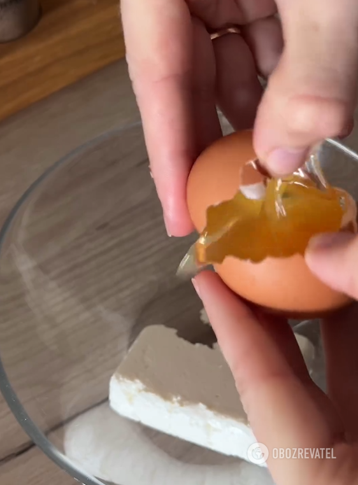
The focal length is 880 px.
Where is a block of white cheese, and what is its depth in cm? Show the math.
Location: (181, 391)
Opposite edges: (127, 354), (255, 441)
Size in pixels = sqrt((255 - 127)**2 + (441 - 354)**2) = 155 px
Actual size ~ 5.7 cm
Distance from the camera = focal length * actual size / size in pixels = 880 * 5.7 / 155 = 32.4 cm
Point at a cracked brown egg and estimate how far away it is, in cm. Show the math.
Location: (265, 227)
Opposite edges: (206, 149), (330, 311)
Size in pixels = sqrt((330 - 206)**2 + (311 - 149)**2) = 204 px
Actual size ~ 6.0 cm
Distance from the camera = focal length * actual size / size in pixels = 880 * 6.0 / 204 = 25.9 cm
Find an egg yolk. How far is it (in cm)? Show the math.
Location: (271, 221)
Opposite edges: (195, 244), (348, 197)
Size in pixels = sqrt((348 - 195)**2 + (244 - 197)**2) = 160 px
Actual size ~ 4.7 cm
Distance from the camera = focal length * actual size / size in pixels = 880 * 4.7 / 160 = 25.9 cm
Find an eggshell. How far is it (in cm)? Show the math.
Location: (270, 272)
Opposite edges: (202, 153), (303, 316)
Size in pixels = sqrt((303 - 202)**2 + (316 - 153)**2) = 192 px
Actual size ~ 5.7 cm
Distance from the camera = focal length * actual size / size in pixels = 880 * 5.7 / 192 = 26.1 cm
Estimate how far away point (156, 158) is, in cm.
30.8
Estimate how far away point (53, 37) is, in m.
0.394
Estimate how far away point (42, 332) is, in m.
0.337
